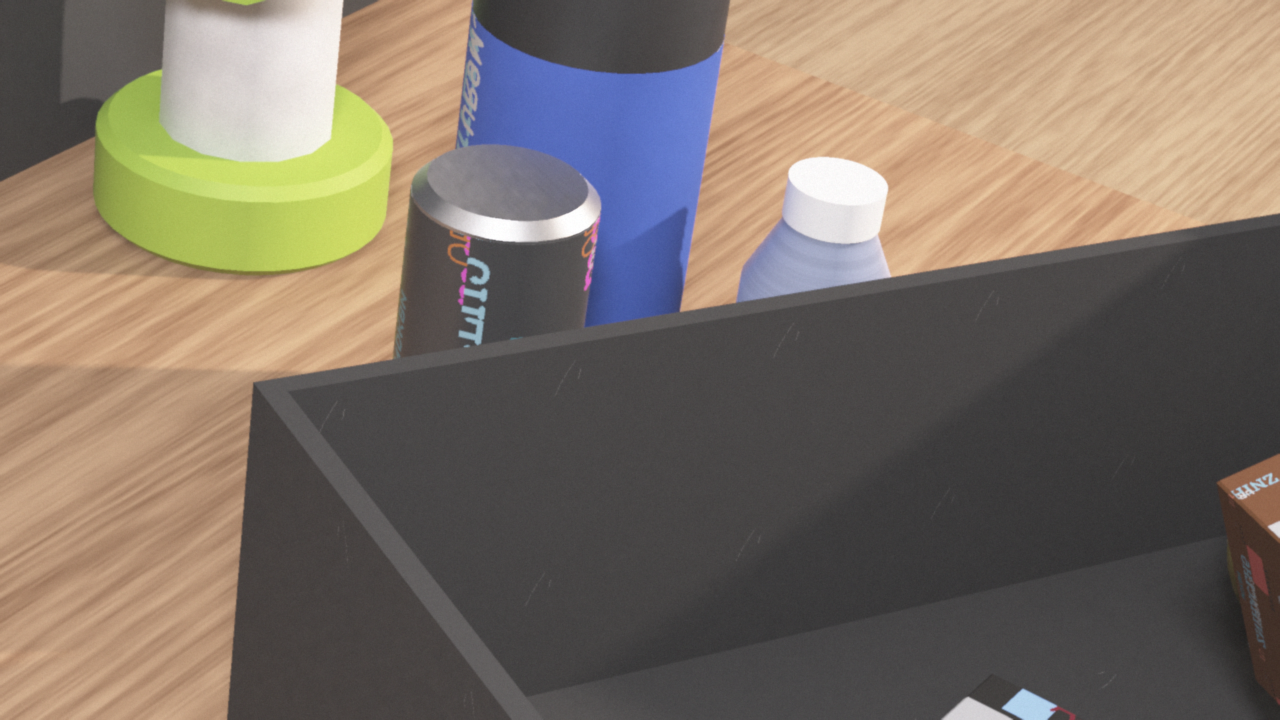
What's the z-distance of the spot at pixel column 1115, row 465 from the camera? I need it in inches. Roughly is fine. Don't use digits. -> thirty-six inches
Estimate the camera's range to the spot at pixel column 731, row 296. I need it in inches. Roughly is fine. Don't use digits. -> forty-one inches
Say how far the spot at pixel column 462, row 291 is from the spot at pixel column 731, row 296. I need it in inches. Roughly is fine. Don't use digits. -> ten inches
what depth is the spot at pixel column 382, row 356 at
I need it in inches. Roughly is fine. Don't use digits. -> thirty-nine inches
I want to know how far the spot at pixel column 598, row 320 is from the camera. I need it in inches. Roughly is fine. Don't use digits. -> thirty-five inches
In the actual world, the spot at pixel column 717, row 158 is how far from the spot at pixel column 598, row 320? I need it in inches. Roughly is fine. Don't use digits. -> eleven inches
